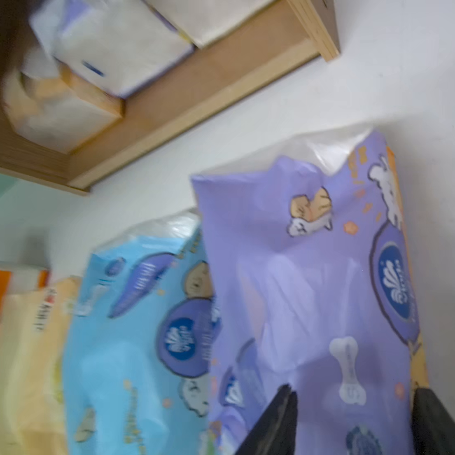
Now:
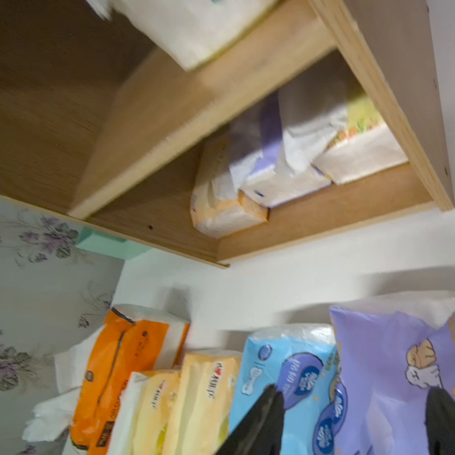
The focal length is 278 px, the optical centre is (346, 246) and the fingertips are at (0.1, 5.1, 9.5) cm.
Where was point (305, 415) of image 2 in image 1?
[145, 315]
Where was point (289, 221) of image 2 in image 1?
[148, 110]
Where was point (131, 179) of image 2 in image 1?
out of view
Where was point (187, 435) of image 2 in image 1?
[10, 384]
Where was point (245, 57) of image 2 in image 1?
out of view
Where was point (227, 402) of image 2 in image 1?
[63, 332]
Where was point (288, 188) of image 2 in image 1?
[134, 59]
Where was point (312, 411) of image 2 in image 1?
[155, 308]
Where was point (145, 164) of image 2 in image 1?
out of view
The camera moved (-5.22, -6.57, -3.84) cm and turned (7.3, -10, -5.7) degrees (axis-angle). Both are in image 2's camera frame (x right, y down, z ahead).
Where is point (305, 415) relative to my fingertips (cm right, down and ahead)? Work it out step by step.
In image 1: (145, 315)
Lens distortion: small
Corrected for the turn = (145, 315) rotated by (-7.3, 10, 5.7) degrees = (199, 328)
Disparity in x = 199 − 305 = -106 px
Pixels from centre = 199 − 346 = -147 px
Depth = (focal length × move right − pixels from centre × move ahead) ÷ disparity = (278 × (-5.22) − (-147) × (-3.84)) ÷ (-106) = (-1451.16 − 564.48) ÷ (-106) = -2015.64 ÷ (-106) = 19.0 cm
Right of the camera ≈ -2.8 cm
Down from the camera ≈ 10.8 cm
From the fingertips = (right, down, depth) − fingertips = (-2.8, 10.8, 19.0) − (0.1, 5.1, 9.5) = (-2.9, 5.7, 9.5) cm
If I closed now, would that point be between the fingertips? no
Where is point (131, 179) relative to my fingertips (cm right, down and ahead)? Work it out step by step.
In image 1: out of view, so can't triangulate
Depth by eye ≈ 21.0 cm
Right of the camera ≈ -16.4 cm
Down from the camera ≈ -4.7 cm
From the fingertips = (right, down, depth) − fingertips = (-16.4, -4.7, 21.0) − (0.1, 5.1, 9.5) = (-16.5, -9.8, 11.5) cm
If I closed now, would that point be between the fingertips? no
